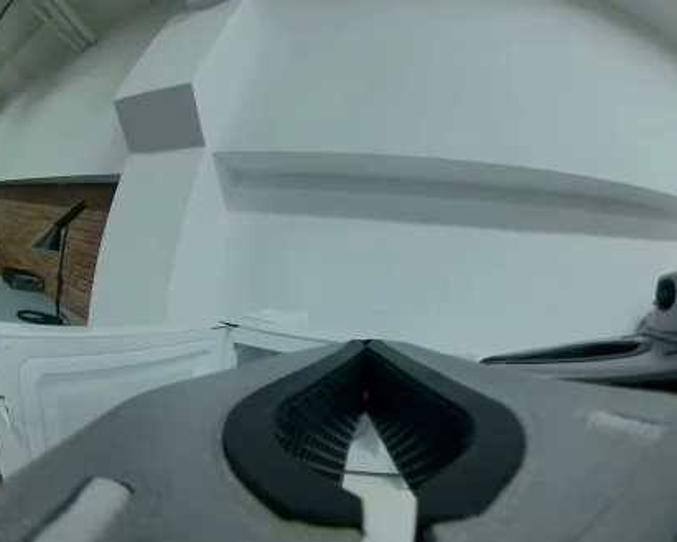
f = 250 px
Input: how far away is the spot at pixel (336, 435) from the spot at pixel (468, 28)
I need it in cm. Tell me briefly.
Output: ~127.5 cm
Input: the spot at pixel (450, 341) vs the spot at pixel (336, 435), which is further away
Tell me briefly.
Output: The spot at pixel (450, 341) is further.
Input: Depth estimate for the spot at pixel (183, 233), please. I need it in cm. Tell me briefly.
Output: That's 67.8 cm.
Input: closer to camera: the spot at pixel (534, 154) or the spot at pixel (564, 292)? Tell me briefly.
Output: The spot at pixel (534, 154) is closest.
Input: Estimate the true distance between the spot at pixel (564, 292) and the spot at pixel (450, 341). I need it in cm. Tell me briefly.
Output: About 44.5 cm apart.
